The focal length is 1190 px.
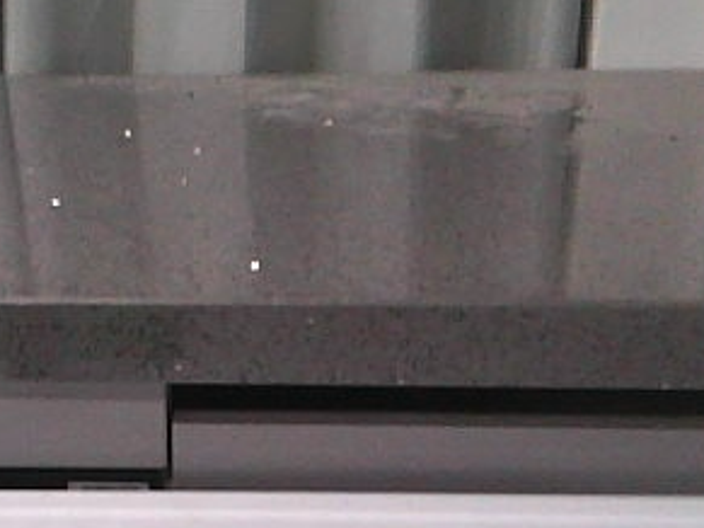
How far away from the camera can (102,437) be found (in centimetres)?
55.2

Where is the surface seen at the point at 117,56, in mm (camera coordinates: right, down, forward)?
(-198, -175, 998)

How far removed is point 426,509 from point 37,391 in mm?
187

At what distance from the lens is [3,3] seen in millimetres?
970

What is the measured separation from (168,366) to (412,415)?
0.388ft

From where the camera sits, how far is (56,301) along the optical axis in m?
0.514

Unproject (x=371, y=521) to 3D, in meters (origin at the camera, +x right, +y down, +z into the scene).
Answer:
(0.009, 0.115, 0.535)

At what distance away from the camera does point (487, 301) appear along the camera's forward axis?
1.747ft

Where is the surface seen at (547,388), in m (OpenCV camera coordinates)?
(0.089, 0.057, 0.563)

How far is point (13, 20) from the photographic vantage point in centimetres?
96.2

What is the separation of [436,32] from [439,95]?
0.099 m

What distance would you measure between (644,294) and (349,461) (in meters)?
0.151

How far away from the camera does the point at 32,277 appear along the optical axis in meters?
0.542

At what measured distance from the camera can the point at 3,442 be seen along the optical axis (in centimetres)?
54.8

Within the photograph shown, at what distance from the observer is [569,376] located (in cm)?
54.2

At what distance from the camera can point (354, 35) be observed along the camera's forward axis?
102.2 centimetres

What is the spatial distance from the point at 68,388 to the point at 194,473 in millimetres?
75
